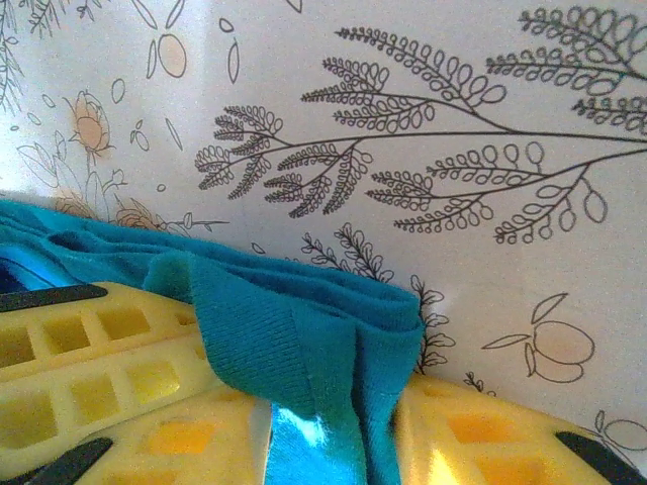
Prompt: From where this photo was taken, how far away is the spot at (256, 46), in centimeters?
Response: 7.6 cm.

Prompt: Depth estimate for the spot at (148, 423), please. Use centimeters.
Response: Approximately 6.8 cm.

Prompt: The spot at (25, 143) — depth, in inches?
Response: It's 5.8 in away.

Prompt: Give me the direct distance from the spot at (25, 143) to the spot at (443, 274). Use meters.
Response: Estimated: 0.159 m.

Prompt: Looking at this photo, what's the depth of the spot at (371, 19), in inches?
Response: It's about 2.5 in away.

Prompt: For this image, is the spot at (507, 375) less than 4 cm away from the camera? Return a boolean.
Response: false

